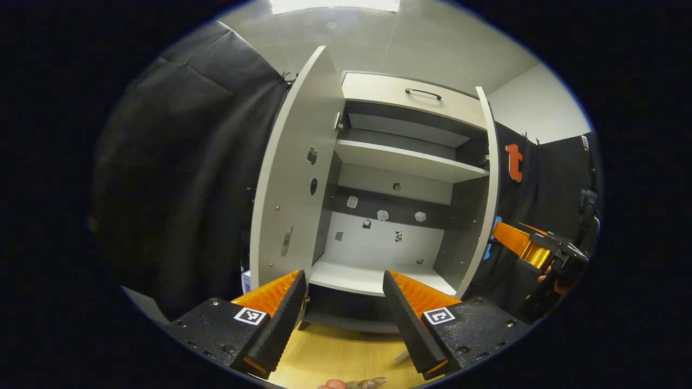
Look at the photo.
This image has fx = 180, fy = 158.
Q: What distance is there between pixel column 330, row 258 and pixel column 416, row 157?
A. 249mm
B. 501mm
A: B
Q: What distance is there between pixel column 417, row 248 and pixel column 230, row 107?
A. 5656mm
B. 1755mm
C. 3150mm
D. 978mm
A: D
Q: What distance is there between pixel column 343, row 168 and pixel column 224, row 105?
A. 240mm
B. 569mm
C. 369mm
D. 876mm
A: B
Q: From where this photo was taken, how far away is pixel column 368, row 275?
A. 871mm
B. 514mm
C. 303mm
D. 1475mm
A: B
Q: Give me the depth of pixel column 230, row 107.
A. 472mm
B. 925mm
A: A
